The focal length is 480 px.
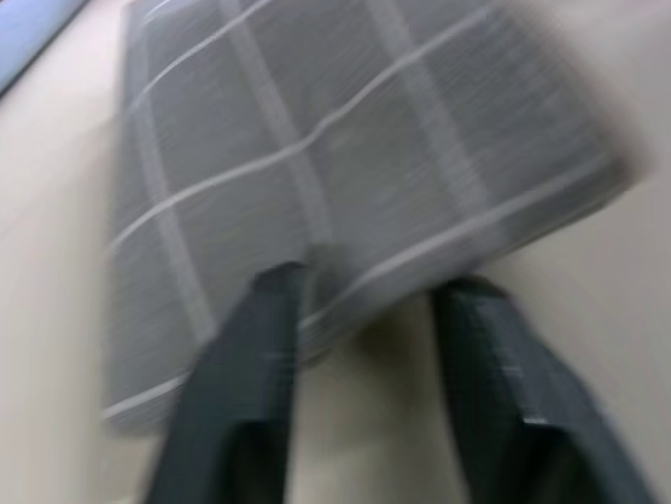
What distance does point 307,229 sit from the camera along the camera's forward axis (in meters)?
0.107

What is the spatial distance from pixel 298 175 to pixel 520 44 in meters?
0.054

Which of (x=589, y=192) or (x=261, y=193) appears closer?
(x=589, y=192)

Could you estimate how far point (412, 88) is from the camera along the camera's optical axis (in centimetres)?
9.9

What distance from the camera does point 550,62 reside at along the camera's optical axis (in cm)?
8.4

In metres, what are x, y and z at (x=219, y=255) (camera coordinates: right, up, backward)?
(-0.029, -0.001, -0.117)

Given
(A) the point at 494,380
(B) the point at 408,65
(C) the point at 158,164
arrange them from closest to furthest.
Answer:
(A) the point at 494,380
(B) the point at 408,65
(C) the point at 158,164

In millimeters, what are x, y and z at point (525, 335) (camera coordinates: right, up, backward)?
(27, -12, -68)

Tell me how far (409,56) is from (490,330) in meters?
0.063

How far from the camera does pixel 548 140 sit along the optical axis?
79mm

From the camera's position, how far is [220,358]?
0.067 meters

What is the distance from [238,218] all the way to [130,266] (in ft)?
0.117

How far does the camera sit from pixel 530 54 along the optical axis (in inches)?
3.39

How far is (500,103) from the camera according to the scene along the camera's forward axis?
0.284 feet

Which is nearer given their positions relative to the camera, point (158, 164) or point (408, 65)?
point (408, 65)

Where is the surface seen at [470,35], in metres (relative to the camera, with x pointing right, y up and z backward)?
(0.027, 0.043, -0.094)

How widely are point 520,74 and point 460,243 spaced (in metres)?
0.033

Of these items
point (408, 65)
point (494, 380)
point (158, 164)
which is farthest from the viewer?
point (158, 164)

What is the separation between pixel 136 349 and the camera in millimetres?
118

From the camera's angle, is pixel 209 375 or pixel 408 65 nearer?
pixel 209 375

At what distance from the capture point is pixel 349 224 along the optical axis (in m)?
0.098

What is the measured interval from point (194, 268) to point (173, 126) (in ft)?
0.162
